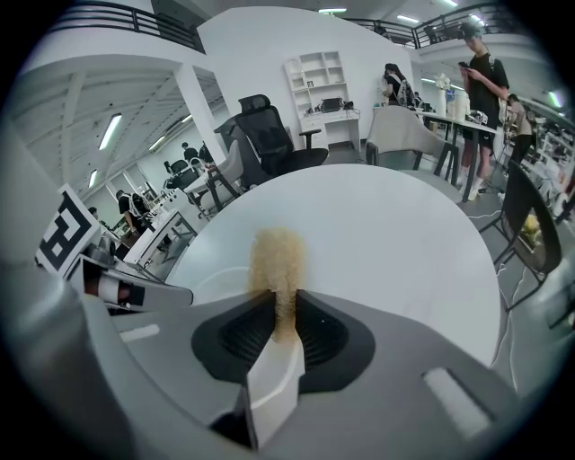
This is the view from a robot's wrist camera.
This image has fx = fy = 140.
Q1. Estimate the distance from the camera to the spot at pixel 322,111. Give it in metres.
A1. 1.712

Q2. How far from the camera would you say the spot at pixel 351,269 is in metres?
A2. 0.150

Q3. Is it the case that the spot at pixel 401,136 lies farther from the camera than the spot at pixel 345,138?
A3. No.

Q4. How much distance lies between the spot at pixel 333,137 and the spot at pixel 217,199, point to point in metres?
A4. 2.187

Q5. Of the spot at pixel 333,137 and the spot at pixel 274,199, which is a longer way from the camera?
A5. spot at pixel 333,137

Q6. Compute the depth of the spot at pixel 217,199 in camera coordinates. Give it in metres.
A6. 0.964

